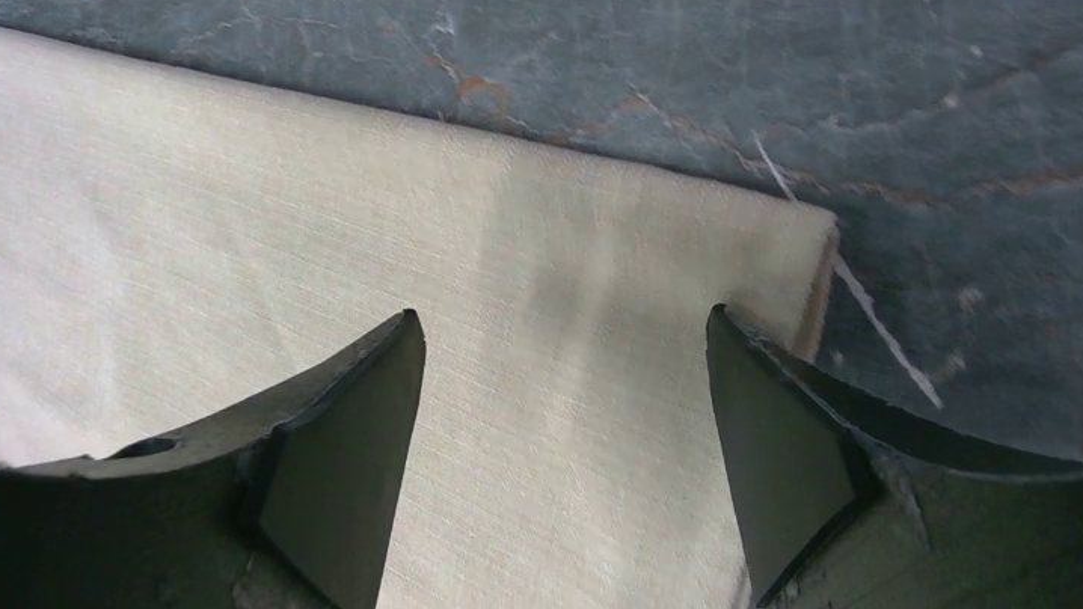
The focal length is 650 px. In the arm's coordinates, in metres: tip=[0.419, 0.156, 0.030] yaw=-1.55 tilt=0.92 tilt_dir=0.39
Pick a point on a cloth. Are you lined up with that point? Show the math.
Cloth: pixel (195, 220)
Where the gripper would land, going straight down: (599, 313)
Gap right in the picture ≈ -0.163 m
Gap up in the picture ≈ 0.023 m
Picture right, in the arm's axes = (cos(yaw), sin(yaw)) = (cos(-1.55), sin(-1.55)) = (0.021, -1.000)
Picture up, in the arm's axes = (-sin(yaw), cos(yaw)) = (1.000, 0.021)
Move = gap right × picture right + gap up × picture up = -0.163 × (0.021, -1.000) + 0.023 × (1.000, 0.021) = (0.020, 0.163) m
New position = tip + move = (0.419, 0.156) + (0.020, 0.163) = (0.439, 0.319) m
Distance to move = √(0.020² + 0.163²) = 0.164 m
Lined up (within 0.02 m)? 0.164 ≥ 0.02, so no
